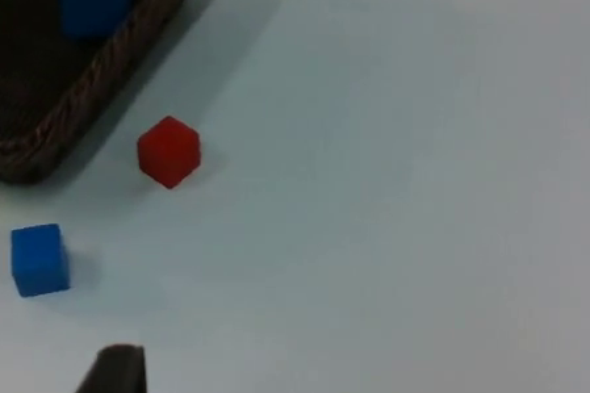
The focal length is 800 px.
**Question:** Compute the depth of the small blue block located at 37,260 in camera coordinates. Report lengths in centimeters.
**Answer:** Measured from the camera, the small blue block located at 37,260 is 44.5 centimeters away.

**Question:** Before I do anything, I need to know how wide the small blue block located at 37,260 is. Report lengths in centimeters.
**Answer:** A grasp on the small blue block located at 37,260 requires a jaw opening of about 3.3 centimeters.

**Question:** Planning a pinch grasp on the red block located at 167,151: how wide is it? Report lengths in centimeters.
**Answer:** The true width of the red block located at 167,151 is 4.1 centimeters.

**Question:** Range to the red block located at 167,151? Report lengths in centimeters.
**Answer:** The depth of the red block located at 167,151 is 49.7 centimeters.

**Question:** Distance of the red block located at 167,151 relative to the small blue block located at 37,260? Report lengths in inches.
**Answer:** The estimated distance from the red block located at 167,151 to the small blue block located at 37,260 is 4.3 inches.

